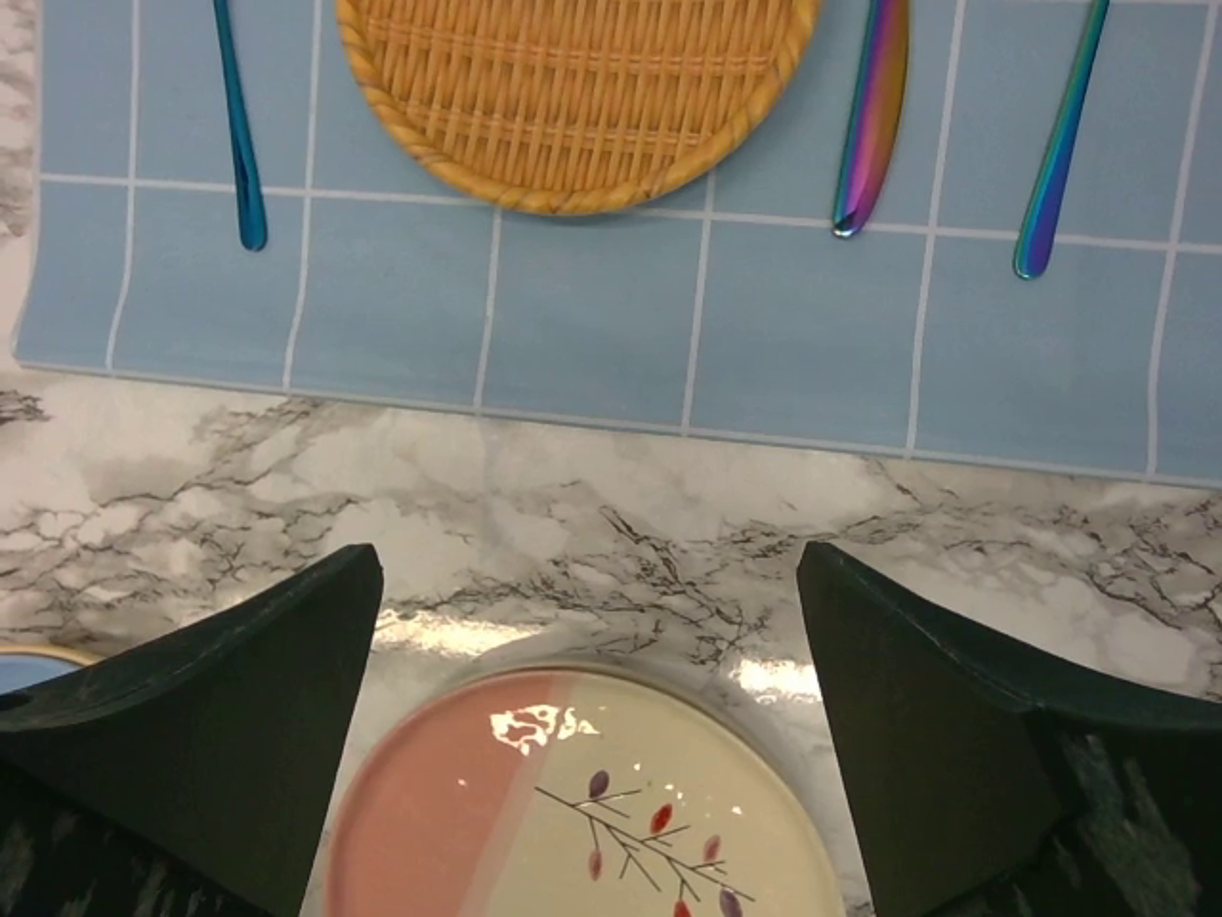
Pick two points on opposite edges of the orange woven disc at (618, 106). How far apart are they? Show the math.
Physical size: about 14.4 cm
Opposite edges: (373, 106), (770, 106)
Apparent size = 770 - 373 = 397 px
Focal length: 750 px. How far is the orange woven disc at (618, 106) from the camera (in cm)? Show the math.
Distance = focal length * physical size / apparent size = 750 * 14.4 / 397 = 27.2 cm
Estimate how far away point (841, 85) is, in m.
0.273
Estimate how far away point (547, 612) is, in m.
0.308
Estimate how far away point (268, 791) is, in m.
0.103
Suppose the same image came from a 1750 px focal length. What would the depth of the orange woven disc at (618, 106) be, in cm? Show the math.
Distance = focal length * physical size / apparent size = 1750 * 14.4 / 397 = 63.5 cm
